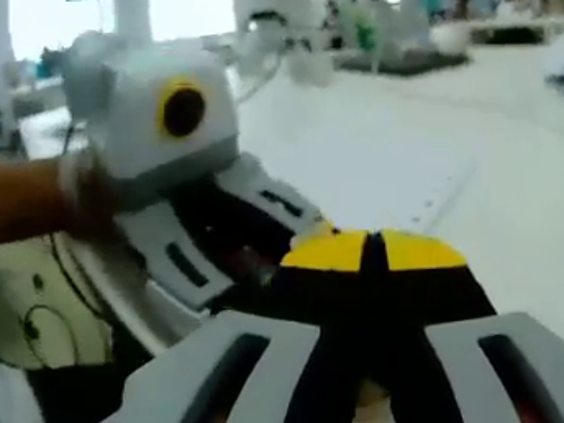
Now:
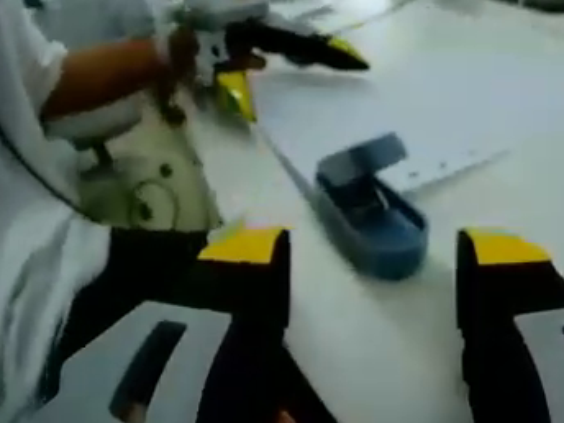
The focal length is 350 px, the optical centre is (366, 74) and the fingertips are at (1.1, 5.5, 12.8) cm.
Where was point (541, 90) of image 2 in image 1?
[435, 154]
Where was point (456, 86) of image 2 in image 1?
[351, 165]
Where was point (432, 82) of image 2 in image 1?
[324, 165]
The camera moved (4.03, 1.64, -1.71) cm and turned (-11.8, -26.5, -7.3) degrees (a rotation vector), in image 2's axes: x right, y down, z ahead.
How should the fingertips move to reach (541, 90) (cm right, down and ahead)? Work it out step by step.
Same point in image 1: (435, 154)
Lens distortion: too large to triangulate
Depth by eye ≈ 28.2 cm
Right of the camera ≈ 15.5 cm
Down from the camera ≈ 1.5 cm
Offset = (right, down, depth) − fingertips = (15.5, 1.5, 28.2) − (1.1, 5.5, 12.8) = (14.4, -4.0, 15.4) cm
Between the fingers? no
